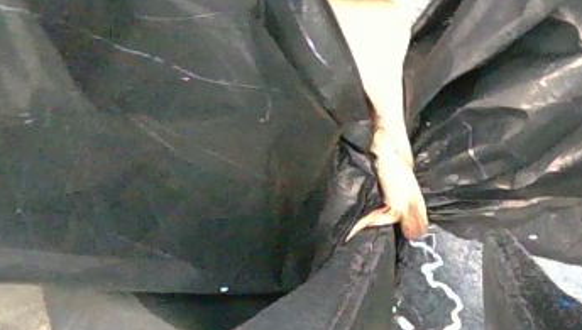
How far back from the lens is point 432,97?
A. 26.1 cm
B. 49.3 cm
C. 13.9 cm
C. 13.9 cm
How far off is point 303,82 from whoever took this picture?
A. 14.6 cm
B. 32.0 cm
A. 14.6 cm
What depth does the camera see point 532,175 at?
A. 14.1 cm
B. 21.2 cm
A. 14.1 cm
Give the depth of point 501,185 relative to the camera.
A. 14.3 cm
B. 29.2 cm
A. 14.3 cm
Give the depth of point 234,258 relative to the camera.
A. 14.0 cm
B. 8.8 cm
A. 14.0 cm
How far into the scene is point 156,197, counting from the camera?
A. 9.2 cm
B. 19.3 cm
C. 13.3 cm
C. 13.3 cm
